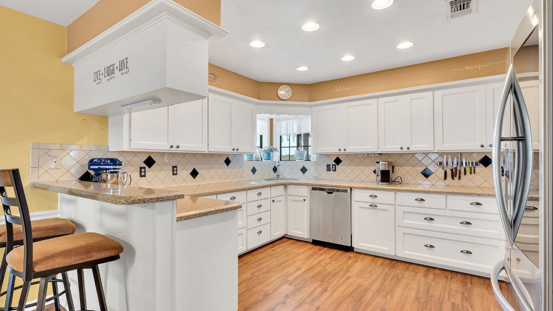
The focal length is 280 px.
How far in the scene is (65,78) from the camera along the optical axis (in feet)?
7.93

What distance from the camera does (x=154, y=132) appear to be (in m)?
2.79

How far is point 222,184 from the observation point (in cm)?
370

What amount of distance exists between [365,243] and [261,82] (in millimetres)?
2728

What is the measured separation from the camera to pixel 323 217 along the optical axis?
3787 millimetres

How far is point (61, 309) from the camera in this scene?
85.9 inches

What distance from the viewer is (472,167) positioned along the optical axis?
3.45 m

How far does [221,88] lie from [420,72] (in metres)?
2.54

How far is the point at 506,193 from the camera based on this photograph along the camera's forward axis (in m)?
1.09

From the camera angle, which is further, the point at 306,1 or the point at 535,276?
the point at 306,1

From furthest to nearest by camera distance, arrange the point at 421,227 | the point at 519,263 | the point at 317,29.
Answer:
the point at 421,227
the point at 317,29
the point at 519,263

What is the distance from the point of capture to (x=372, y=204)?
3.44 meters

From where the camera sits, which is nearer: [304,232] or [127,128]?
[127,128]

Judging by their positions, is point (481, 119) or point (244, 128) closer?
point (481, 119)

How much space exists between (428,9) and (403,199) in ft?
6.34

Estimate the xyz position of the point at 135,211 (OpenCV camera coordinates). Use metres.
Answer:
(-0.78, 0.31, 1.53)

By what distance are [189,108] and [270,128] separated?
6.54 feet

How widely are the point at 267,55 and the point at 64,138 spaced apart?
2.19m

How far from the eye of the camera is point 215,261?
1751mm

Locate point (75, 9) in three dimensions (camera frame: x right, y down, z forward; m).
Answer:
(-1.58, -1.15, 2.19)

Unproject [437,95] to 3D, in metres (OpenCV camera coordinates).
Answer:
(1.92, -0.72, 3.43)

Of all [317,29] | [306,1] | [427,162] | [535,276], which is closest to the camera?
[535,276]

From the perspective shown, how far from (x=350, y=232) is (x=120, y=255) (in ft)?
8.95
